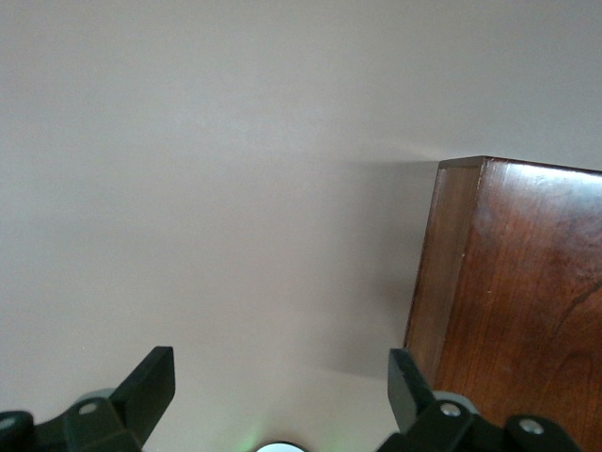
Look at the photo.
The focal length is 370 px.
(1) Let me know the depth of the point at (299, 298). Answer in mm. Tell me briefly.
Solution: It's 669 millimeters away.
(2) In this image, is the point at (474, 258) over 560 millimeters away from the camera? Answer yes or no.
Solution: No.
(3) Could you check which is nearer to the camera, the point at (551, 311) or the point at (365, 180)? Tell me briefly.
Solution: The point at (551, 311) is closer to the camera.
(4) How far is the point at (314, 261) from me, looking through this camera (mm)? Tell me briefly.
Solution: Close to 655 millimeters.
(5) Is the point at (323, 412) more distant from the camera than 2000 millimeters? Answer yes or no.
Solution: No.
(6) Under 900 millimeters from the camera, the point at (507, 391)? Answer yes or no.
Solution: Yes.
